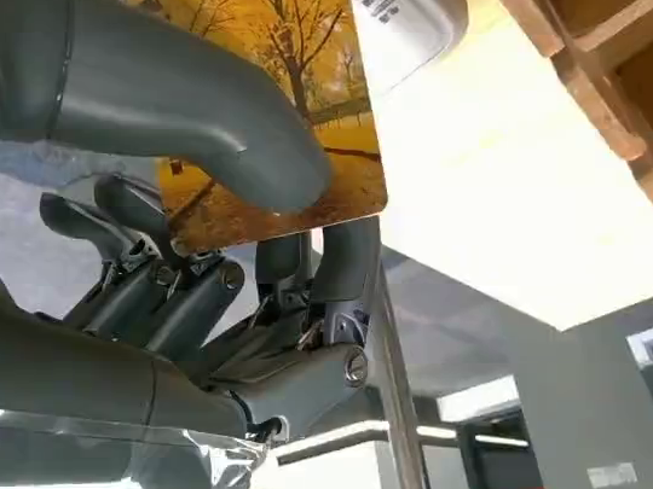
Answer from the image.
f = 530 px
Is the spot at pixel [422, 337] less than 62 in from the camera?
No
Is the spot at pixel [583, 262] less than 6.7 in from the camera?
No
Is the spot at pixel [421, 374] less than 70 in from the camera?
No
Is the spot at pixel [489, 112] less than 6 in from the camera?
No
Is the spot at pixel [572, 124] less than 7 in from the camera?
No
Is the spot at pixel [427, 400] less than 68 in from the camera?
No
